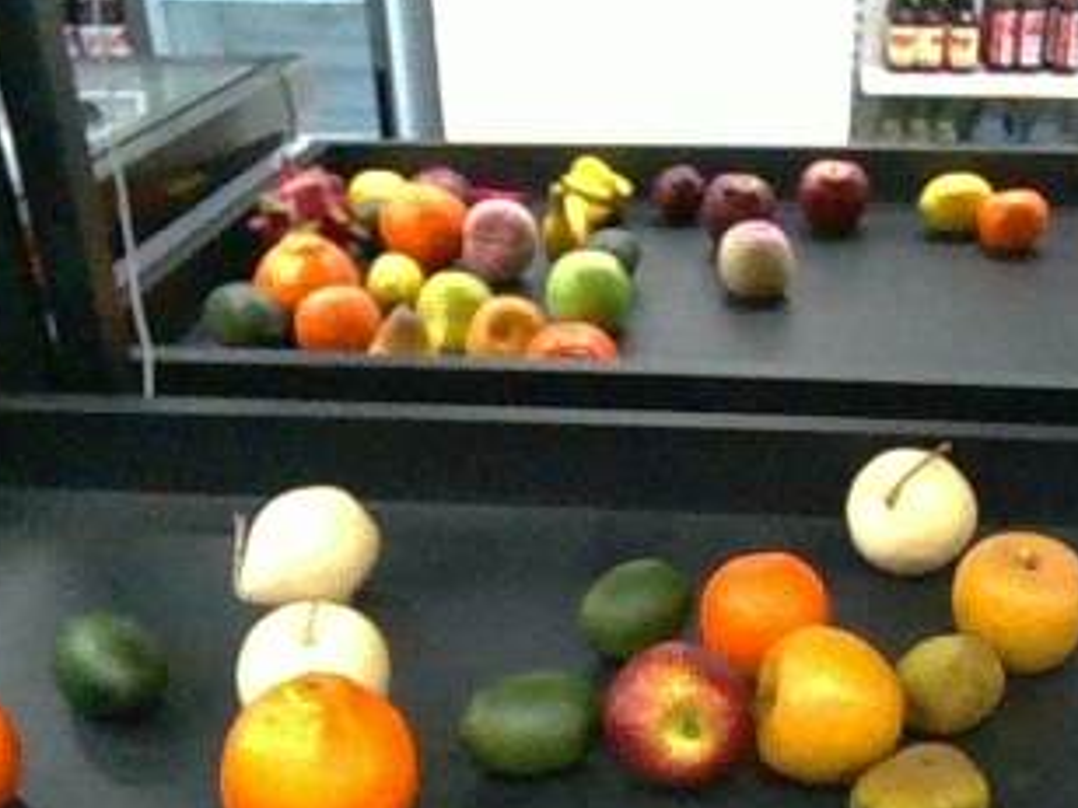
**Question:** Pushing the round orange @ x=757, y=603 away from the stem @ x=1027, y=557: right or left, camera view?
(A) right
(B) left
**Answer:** B

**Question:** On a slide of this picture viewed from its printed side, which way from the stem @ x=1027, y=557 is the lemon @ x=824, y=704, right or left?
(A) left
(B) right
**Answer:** A

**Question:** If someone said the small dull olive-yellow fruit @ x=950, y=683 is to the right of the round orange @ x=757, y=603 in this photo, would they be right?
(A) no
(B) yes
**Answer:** B

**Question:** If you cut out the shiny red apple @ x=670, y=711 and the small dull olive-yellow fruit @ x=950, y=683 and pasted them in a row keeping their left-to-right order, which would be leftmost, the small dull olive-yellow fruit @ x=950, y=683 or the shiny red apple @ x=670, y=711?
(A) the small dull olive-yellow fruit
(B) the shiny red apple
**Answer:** B

